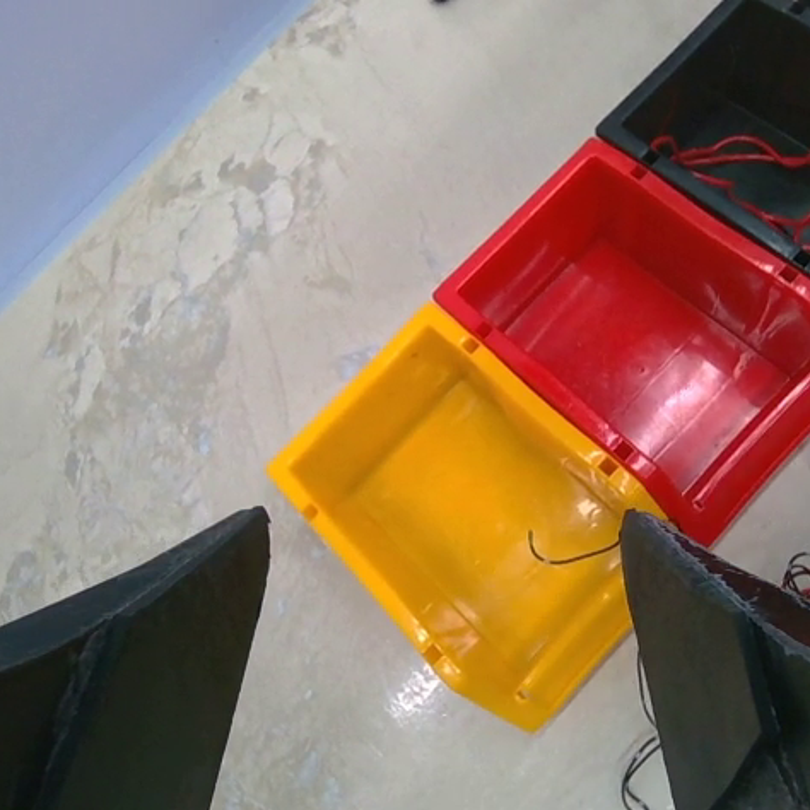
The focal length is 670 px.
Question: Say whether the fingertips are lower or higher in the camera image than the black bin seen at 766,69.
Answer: Lower

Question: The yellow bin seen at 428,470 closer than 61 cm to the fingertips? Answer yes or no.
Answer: Yes

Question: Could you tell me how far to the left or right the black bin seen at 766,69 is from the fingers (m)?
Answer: 0.173 m to the right

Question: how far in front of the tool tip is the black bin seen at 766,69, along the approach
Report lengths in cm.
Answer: 31.3 cm

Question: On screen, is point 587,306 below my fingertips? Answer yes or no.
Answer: No

